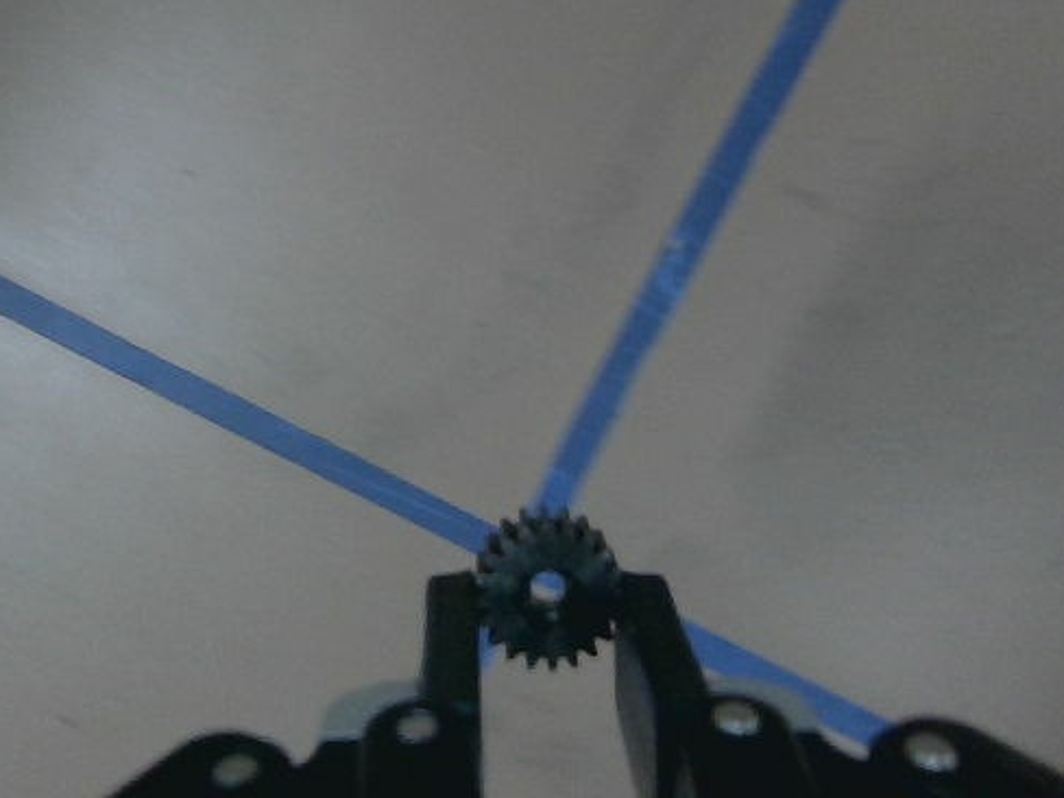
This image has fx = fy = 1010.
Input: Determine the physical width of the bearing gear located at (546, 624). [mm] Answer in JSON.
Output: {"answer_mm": 19}
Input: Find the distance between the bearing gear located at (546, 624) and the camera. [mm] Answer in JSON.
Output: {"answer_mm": 140}
